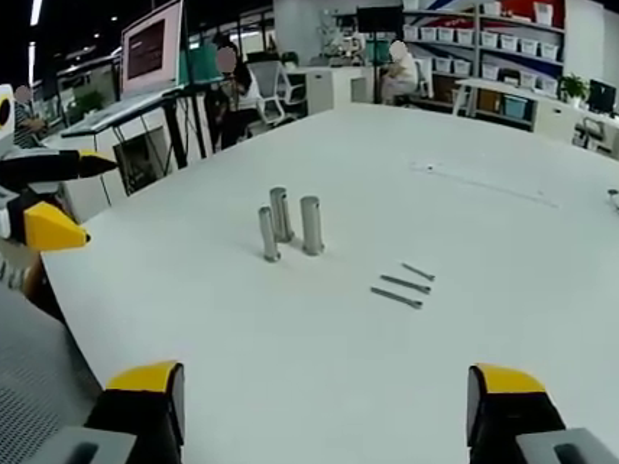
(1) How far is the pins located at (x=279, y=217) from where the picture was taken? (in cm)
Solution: 35.6 centimetres
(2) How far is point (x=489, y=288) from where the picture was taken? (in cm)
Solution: 27.3 centimetres
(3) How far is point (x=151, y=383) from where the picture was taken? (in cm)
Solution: 8.2 centimetres
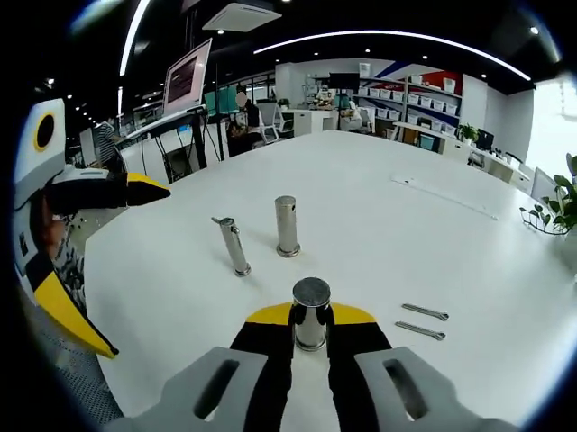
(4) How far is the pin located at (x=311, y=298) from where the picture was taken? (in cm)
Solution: 9.2 centimetres
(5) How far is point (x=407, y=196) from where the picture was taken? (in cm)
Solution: 32.4 centimetres
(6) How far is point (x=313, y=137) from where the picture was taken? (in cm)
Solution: 77.5 centimetres
